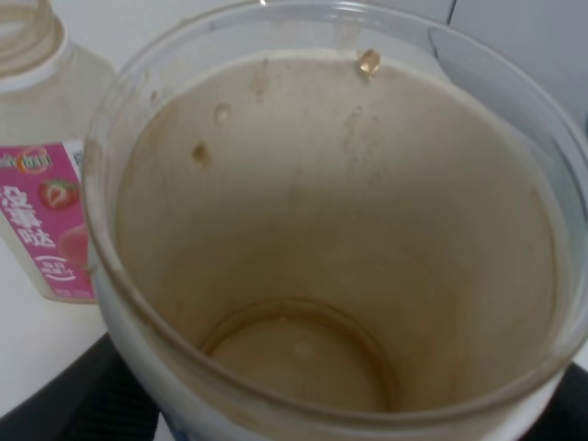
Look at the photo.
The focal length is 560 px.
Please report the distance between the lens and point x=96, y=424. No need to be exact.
9 cm
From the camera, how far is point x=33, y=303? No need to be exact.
28 cm
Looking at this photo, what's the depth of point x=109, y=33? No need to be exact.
42 cm
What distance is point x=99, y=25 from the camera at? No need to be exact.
42 cm
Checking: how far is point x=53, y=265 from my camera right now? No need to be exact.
25 cm
